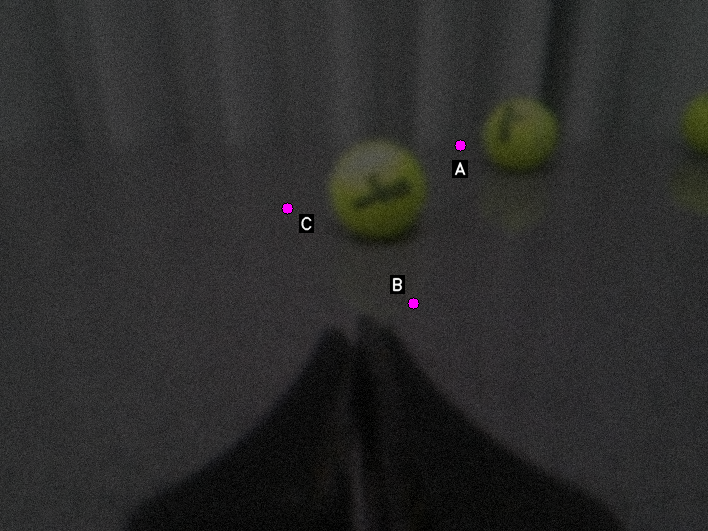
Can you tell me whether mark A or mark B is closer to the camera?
mark B

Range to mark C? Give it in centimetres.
45.2

